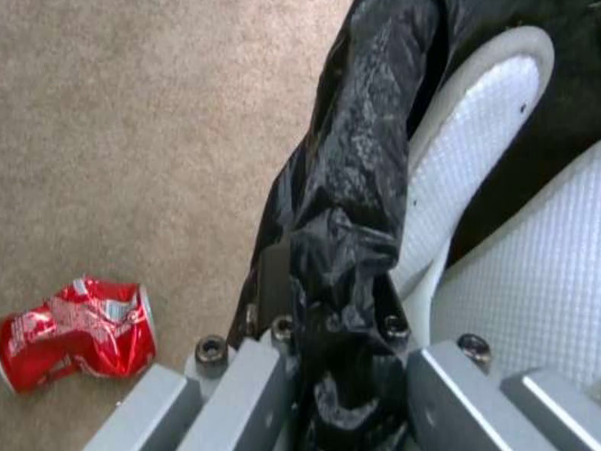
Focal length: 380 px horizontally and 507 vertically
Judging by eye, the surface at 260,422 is 7.8 cm from the camera.
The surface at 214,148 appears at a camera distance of 48.2 cm.
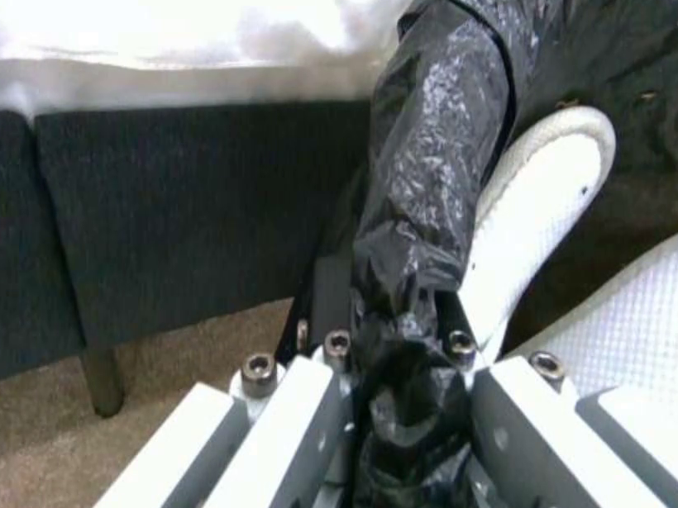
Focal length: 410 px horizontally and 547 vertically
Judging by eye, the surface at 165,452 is 7.2 cm from the camera.
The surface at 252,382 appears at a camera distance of 9.0 cm.
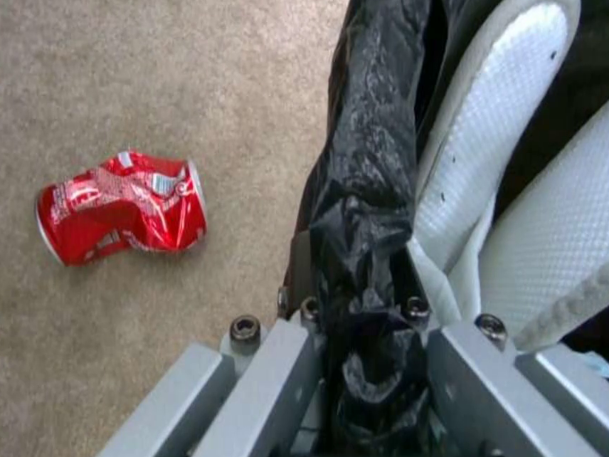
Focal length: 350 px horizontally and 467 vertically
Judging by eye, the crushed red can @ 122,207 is 29.2 cm from the camera.
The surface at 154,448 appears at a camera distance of 6.4 cm.
